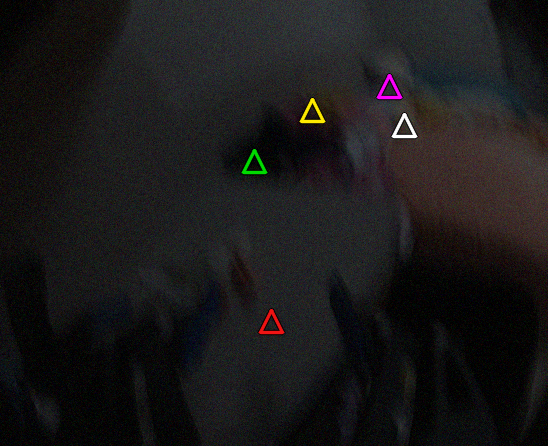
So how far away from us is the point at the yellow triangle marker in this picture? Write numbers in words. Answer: Forty-seven centimetres.
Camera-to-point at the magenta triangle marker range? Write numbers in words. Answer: One hundred twelve centimetres.
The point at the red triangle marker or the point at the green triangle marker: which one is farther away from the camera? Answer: The point at the green triangle marker.
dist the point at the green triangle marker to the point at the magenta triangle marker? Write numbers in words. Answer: One hundred thirty-six centimetres.
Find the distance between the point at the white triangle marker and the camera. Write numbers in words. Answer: Eighty-five centimetres.
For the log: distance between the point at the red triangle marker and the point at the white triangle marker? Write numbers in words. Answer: One hundred fourteen centimetres.
